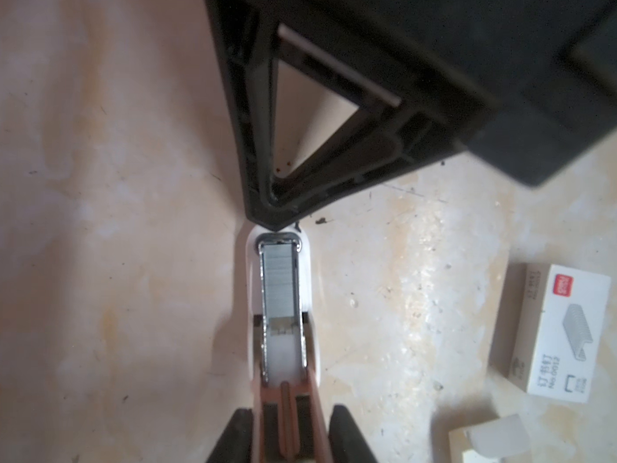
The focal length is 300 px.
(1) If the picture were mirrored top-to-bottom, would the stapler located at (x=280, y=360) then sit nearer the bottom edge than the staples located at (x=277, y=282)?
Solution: No.
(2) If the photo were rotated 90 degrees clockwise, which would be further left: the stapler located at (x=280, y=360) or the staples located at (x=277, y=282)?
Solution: The stapler.
